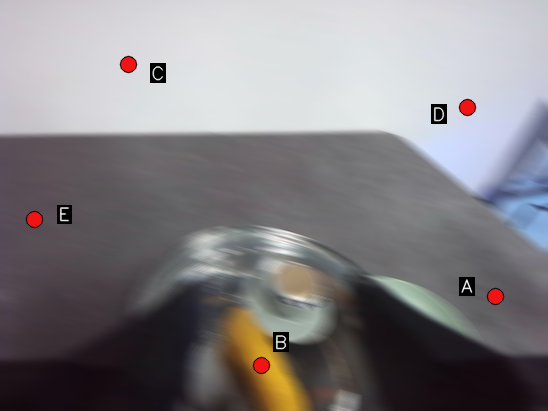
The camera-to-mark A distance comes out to 26.0 in.
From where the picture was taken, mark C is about 26.2 in away.
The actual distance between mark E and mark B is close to 15.4 in.
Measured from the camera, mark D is 46.2 in away.
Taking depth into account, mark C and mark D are 37.9 in apart.
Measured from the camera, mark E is 20.8 in away.
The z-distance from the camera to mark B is 12.9 in.
